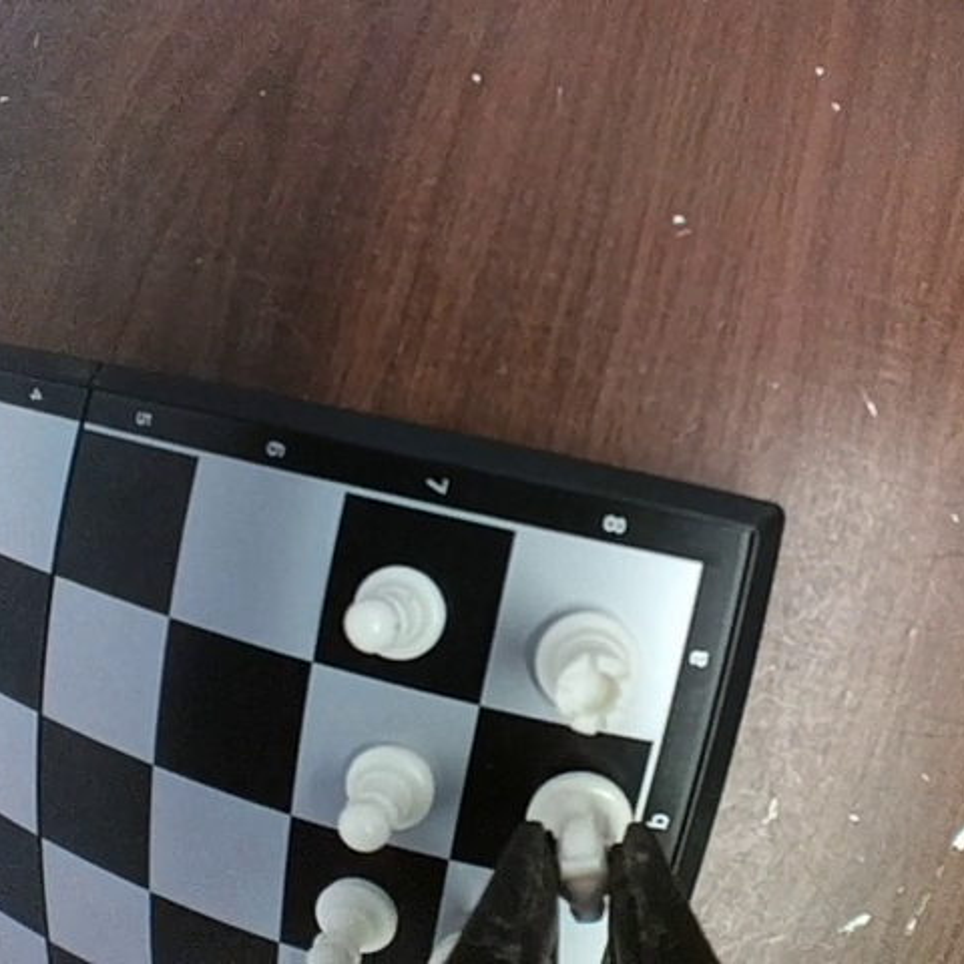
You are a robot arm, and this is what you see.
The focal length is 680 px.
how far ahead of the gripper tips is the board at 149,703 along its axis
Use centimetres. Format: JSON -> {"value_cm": 2.2}
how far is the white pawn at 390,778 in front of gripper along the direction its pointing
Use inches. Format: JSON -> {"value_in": 0.6}
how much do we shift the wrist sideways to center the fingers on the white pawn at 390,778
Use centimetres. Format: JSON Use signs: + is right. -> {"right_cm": -3.4}
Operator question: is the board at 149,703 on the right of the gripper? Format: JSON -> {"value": false}
